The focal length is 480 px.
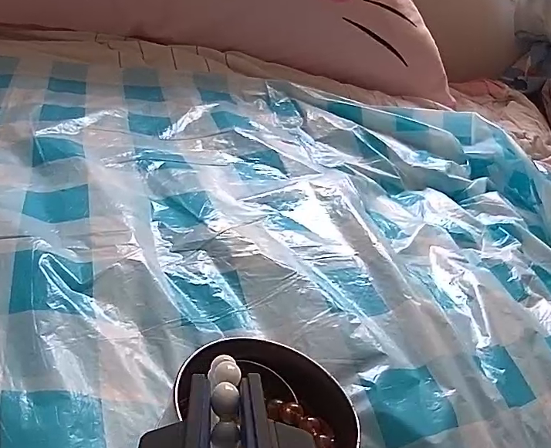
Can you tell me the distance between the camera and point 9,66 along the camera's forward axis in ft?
2.014

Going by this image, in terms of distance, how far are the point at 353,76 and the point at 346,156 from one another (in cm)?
32.3

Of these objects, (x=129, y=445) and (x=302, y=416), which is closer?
(x=129, y=445)

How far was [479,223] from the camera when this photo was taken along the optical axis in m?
0.595

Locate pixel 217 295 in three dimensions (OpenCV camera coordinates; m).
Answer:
(-0.041, 0.051, 0.335)

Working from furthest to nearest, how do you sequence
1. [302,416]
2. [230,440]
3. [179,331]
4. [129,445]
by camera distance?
[179,331] > [302,416] > [129,445] > [230,440]

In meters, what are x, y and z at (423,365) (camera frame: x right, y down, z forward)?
(0.107, 0.098, 0.317)

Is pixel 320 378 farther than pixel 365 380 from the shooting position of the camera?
No

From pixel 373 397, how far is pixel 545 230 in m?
0.492

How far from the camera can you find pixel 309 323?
0.330 meters

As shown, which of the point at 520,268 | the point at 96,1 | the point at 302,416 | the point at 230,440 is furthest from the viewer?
the point at 96,1

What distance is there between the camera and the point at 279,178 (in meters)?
0.524

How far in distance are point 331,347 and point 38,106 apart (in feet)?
1.505

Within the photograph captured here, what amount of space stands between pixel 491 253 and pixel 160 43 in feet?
2.155

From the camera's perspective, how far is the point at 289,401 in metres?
0.253

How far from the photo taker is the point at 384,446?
0.877 feet

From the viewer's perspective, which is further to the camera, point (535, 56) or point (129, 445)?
point (535, 56)

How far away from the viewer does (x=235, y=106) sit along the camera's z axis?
692 mm

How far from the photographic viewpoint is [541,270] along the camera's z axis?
519mm

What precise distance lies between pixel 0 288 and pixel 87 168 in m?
0.185

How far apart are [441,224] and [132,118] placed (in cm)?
40.4

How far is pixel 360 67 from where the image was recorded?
905mm

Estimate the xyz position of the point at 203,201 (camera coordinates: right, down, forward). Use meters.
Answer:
(-0.064, -0.020, 0.419)
